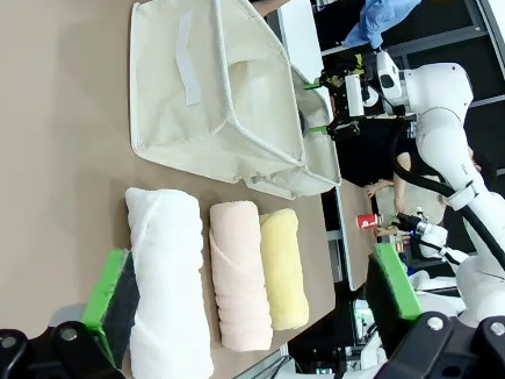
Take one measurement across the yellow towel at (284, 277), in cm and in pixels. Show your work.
Real size ≈ 20.6 cm
Edges: (276, 211), (290, 328)
Size in pixels = √((290 − 276)² + (328 − 211)²) = 118 px
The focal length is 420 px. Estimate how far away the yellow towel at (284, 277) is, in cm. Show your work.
Depth = focal length × real size ÷ size in pixels = 420 × 20.6 ÷ 118 = 73.3 cm
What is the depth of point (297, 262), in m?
0.716
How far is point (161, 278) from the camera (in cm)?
38.9
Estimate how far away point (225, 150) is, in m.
0.532
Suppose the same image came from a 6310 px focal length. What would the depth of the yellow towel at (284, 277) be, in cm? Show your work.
Depth = focal length × real size ÷ size in pixels = 6310 × 20.6 ÷ 118 = 1101.6 cm
